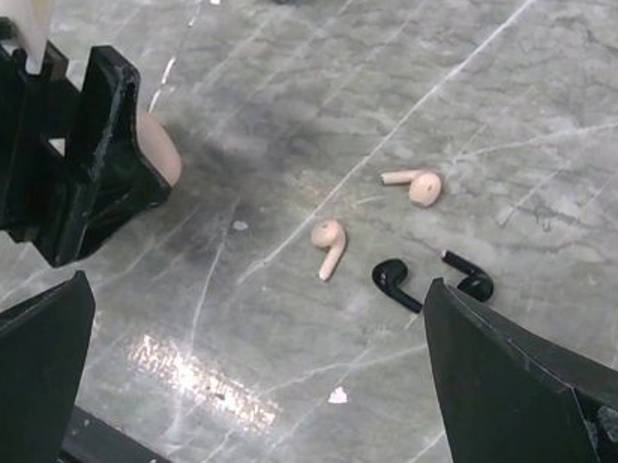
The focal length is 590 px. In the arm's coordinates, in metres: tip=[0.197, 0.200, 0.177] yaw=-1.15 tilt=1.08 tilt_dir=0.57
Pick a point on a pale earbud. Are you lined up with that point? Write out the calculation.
Pale earbud: pixel (327, 232)
Where the gripper would land if it went straight down: (356, 316)
Offset right in the picture ≈ -0.012 m
Offset up in the picture ≈ 0.044 m
Picture right, in the arm's axes = (cos(yaw), sin(yaw)) = (cos(-1.15), sin(-1.15)) = (0.408, -0.913)
Picture up, in the arm's axes = (-sin(yaw), cos(yaw)) = (0.913, 0.408)
Move = offset right * picture right + offset up * picture up = -0.012 * (0.408, -0.913) + 0.044 * (0.913, 0.408) = (0.035, 0.029) m
New position = tip + move = (0.197, 0.200) + (0.035, 0.029) = (0.232, 0.229) m
Length of the move = sqrt(0.035^2 + 0.029^2) = 0.045 m
Lined up (within 0.02 m)? 0.045 >= 0.02, so no
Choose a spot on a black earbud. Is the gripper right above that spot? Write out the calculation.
Black earbud: pixel (390, 271)
Where the gripper would land if it went straight down: (356, 316)
Offset right in the picture ≈ 0.020 m
Offset up in the picture ≈ 0.022 m
Picture right, in the arm's axes = (cos(yaw), sin(yaw)) = (cos(-1.15), sin(-1.15)) = (0.408, -0.913)
Picture up, in the arm's axes = (-sin(yaw), cos(yaw)) = (0.913, 0.408)
Move = offset right * picture right + offset up * picture up = 0.020 * (0.408, -0.913) + 0.022 * (0.913, 0.408) = (0.028, -0.009) m
New position = tip + move = (0.197, 0.200) + (0.028, -0.009) = (0.225, 0.191) m
Length of the move = sqrt(0.028^2 + (-0.009)^2) = 0.029 m
Lined up (within 0.02 m)? 0.029 >= 0.02, so no
